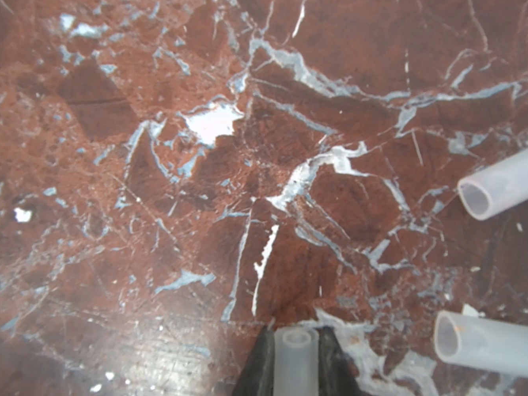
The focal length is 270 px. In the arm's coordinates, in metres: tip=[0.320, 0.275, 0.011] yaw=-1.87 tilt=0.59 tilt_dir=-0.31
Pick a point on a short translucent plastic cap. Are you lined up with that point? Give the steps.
Short translucent plastic cap: pixel (296, 374)
Going straight down, the gripper lands at: (295, 337)
Offset right in the picture ≈ 0.000 m
Offset up in the picture ≈ -0.009 m
Picture right, in the arm's axes = (cos(yaw), sin(yaw)) = (cos(-1.87), sin(-1.87)) = (-0.295, -0.956)
Picture up, in the arm's axes = (-sin(yaw), cos(yaw)) = (0.956, -0.295)
Move = offset right × picture right + offset up × picture up = 0.000 × (-0.295, -0.956) + (-0.009) × (0.956, -0.295) = (-0.009, 0.003) m
Target = tip + move = (0.320, 0.275) + (-0.009, 0.003) = (0.311, 0.278) m
Distance to move = √((-0.009)² + 0.003²) = 0.009 m
Lined up (within 0.02 m)? 0.009 < 0.02, so yes
